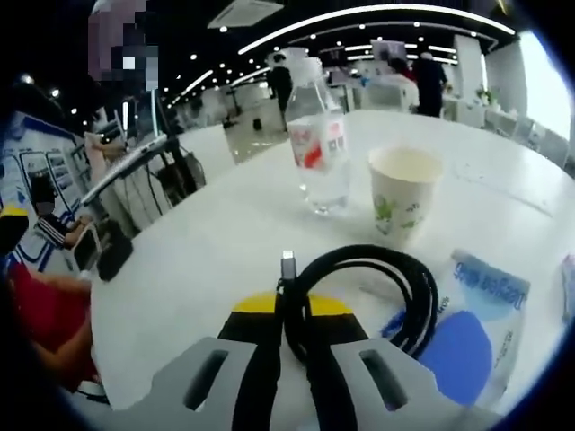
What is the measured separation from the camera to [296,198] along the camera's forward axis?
0.27 meters

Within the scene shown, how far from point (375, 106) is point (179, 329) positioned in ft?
8.48

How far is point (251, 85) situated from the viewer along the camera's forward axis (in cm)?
421.5

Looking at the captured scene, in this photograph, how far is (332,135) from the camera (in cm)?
17.3

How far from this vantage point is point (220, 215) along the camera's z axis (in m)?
0.28

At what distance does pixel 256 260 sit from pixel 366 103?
8.308 ft

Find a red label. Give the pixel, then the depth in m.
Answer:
[319, 153], 0.178 m

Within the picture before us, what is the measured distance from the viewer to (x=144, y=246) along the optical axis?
0.834 feet

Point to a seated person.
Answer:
[45, 314]

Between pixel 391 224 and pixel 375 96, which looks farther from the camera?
pixel 375 96

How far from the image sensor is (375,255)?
0.12m

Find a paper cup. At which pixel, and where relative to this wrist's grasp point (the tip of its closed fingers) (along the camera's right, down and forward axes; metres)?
(404, 193), offset (0.073, -0.069, -0.002)

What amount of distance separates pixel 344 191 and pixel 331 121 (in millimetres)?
84

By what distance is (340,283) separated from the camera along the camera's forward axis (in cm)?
15.3

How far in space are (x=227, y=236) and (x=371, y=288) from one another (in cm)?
17.9

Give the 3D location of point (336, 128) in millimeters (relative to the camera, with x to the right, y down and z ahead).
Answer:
(44, -82, 172)

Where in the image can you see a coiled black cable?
[409,287]

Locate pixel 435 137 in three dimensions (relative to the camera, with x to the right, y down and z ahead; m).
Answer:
(0.397, -0.205, 0.389)

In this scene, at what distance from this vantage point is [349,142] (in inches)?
16.92

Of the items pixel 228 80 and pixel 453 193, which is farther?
pixel 228 80

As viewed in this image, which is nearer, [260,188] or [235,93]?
[260,188]
